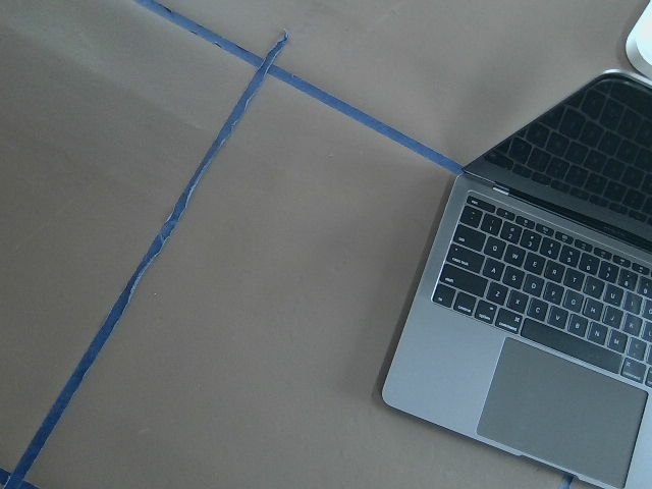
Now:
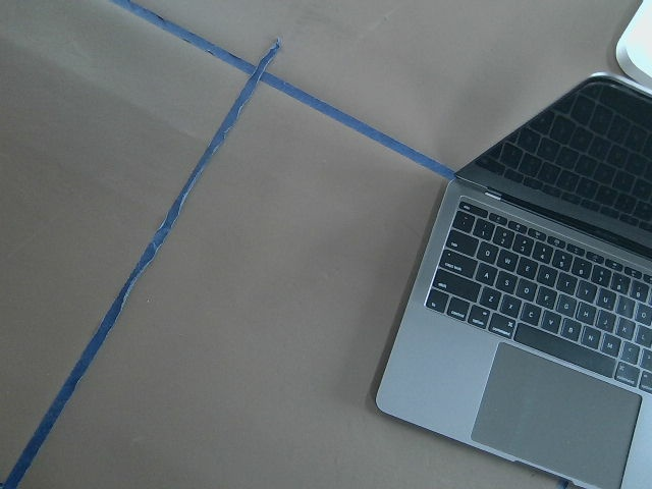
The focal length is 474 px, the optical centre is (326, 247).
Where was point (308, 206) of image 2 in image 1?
[315, 199]
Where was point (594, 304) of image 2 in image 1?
[601, 300]
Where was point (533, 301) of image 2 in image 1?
[540, 296]
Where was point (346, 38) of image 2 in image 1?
[355, 30]
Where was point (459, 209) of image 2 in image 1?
[467, 204]
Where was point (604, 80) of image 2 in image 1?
[617, 77]
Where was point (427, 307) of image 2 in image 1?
[433, 301]
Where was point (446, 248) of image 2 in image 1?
[453, 242]
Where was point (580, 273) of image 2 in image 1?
[587, 269]
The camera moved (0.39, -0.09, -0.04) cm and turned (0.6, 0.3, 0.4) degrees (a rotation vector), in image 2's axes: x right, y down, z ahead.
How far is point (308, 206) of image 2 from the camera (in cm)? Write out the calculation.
Match in image 1: (315, 199)
Lens distortion: small
Without the rotation = (315, 199) rotated by (-0.6, -0.3, -0.4) degrees = (312, 204)
Parallax in x = 312 - 308 = 4 px, too small to triangulate
Depth by eye ~ 41.6 cm
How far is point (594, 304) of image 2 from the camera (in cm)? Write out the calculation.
Match in image 1: (601, 300)
Lens distortion: small
Without the rotation = (601, 300) rotated by (-0.6, -0.3, -0.4) degrees = (598, 303)
Parallax in x = 598 - 594 = 4 px, too small to triangulate
Depth by eye ~ 42.5 cm
